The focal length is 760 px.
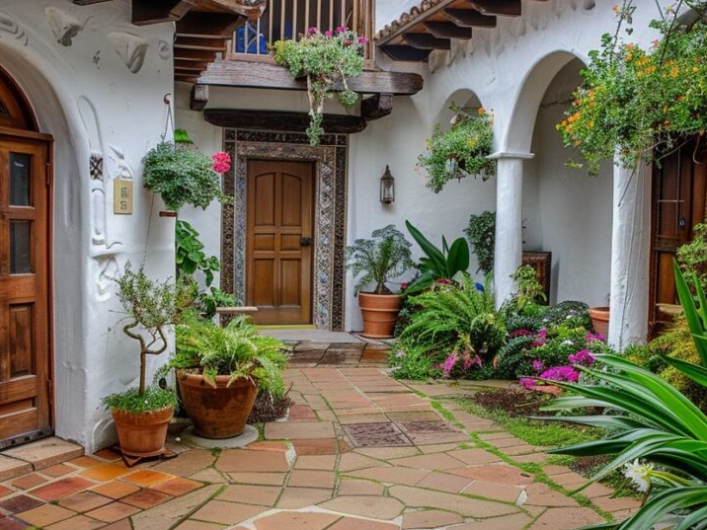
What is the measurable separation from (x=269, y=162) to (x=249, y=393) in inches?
190

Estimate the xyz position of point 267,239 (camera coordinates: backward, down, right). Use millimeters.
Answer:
(-9121, -310, -1047)

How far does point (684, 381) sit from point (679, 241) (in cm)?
277

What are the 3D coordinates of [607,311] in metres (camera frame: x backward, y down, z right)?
(-6.99, 0.42, 2.32)

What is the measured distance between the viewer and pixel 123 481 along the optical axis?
4057mm

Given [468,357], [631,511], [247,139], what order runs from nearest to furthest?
[631,511], [468,357], [247,139]

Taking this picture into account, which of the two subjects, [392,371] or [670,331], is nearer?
[670,331]

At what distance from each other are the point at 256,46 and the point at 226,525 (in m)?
6.73

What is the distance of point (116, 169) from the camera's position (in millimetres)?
4525

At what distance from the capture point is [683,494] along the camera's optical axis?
7.19 feet

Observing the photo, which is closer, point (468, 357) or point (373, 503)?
point (373, 503)

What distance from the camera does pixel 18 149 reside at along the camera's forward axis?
431 centimetres

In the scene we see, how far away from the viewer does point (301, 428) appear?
5.13 m

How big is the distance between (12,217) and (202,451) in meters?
1.78

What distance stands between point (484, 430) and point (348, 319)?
13.7ft

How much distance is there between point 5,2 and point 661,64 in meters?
3.55

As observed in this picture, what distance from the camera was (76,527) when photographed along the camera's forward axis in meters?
3.44

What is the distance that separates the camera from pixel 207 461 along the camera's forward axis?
4.42m

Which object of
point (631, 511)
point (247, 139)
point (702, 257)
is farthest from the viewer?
point (247, 139)

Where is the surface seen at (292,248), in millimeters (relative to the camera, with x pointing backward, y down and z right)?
(-9216, -205, -744)

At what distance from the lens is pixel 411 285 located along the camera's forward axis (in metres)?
8.53

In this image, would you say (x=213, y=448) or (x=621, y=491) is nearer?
(x=621, y=491)

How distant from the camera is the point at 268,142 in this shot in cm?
896
